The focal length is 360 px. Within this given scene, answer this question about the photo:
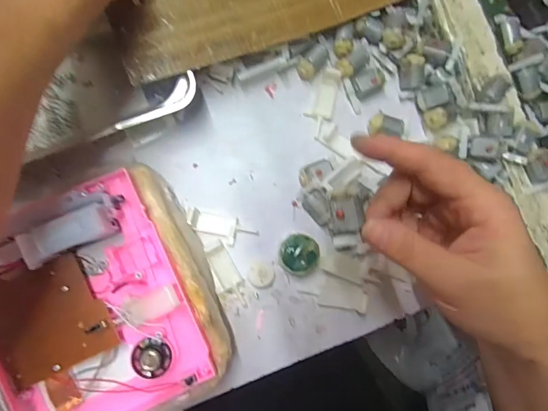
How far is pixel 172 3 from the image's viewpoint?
273 millimetres

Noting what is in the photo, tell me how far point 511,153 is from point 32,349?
406 mm

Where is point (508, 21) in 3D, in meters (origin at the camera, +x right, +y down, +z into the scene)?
(0.213, -0.167, 0.323)

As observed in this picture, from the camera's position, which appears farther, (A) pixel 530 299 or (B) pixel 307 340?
(B) pixel 307 340

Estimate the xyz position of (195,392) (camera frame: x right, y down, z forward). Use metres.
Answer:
(-0.057, 0.135, 0.260)

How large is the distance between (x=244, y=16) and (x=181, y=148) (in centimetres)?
11.7

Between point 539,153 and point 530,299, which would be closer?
point 530,299

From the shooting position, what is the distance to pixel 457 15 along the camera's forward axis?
1.054 feet

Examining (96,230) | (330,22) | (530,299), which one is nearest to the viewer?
(530,299)

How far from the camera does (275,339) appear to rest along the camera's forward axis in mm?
302

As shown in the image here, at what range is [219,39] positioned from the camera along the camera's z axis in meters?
0.276

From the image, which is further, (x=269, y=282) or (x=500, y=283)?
(x=269, y=282)

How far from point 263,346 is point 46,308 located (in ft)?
0.541

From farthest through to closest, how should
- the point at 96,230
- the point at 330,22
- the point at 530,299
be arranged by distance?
the point at 330,22 → the point at 96,230 → the point at 530,299

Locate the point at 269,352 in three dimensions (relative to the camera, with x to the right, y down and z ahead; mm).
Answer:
(-3, 123, 300)

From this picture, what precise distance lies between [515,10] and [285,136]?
0.826ft

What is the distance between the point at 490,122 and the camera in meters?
0.307

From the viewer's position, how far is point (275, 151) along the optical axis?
1.032 feet

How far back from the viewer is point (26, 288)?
0.830 feet

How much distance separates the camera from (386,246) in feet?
0.652

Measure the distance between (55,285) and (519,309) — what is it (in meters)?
0.286

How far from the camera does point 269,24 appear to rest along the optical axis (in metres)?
0.285

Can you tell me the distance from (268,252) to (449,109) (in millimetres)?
200
